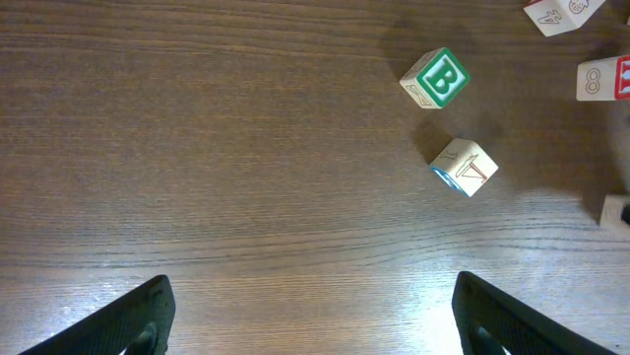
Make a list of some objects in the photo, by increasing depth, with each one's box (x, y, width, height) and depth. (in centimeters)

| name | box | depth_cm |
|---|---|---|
| wooden alphabet block | [400, 47, 70, 61] | 21.8 |
| wooden alphabet block | [430, 138, 68, 58] | 23.4 |
| wooden alphabet block | [576, 55, 54, 46] | 23.9 |

